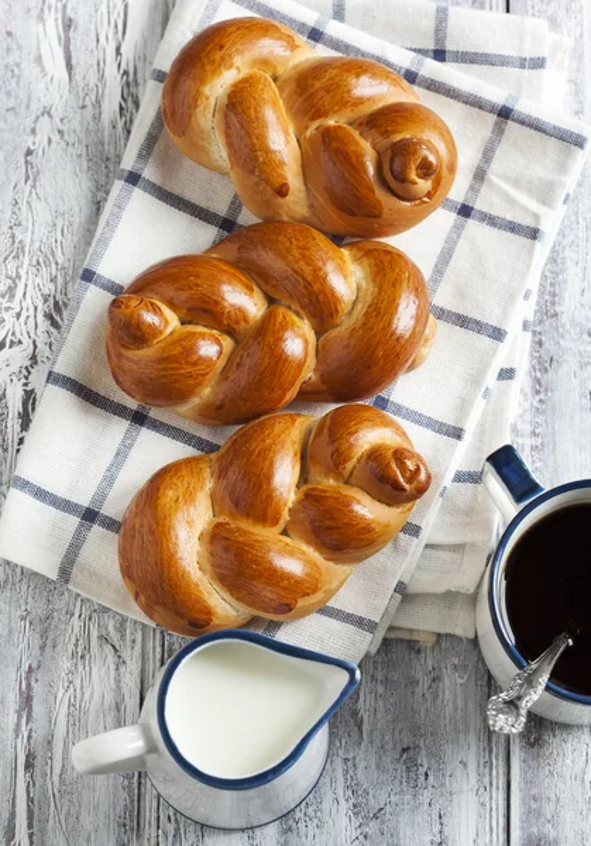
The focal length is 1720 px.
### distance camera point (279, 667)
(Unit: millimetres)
713

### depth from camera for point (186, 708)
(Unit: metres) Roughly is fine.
0.71

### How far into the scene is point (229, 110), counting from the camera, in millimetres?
738

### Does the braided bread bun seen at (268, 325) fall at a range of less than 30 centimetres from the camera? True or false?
False

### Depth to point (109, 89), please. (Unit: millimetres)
809

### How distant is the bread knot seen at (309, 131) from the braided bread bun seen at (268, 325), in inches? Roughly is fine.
3

